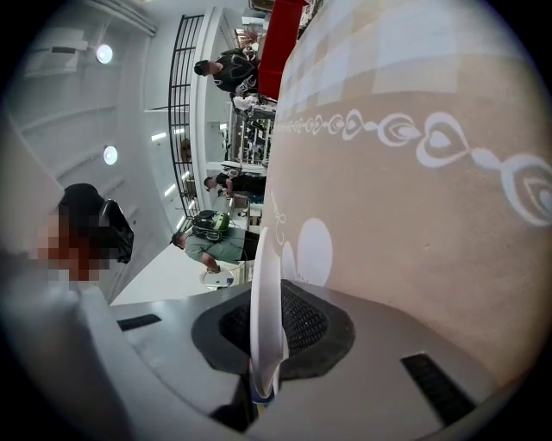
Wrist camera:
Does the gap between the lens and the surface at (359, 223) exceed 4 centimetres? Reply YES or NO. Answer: YES
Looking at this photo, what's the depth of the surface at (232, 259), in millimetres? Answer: 1389 millimetres
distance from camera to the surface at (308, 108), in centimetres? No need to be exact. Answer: 12 centimetres
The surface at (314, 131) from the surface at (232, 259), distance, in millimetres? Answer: 1500 millimetres
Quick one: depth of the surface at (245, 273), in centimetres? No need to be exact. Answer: 212 centimetres
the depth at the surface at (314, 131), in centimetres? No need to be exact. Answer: 11 centimetres
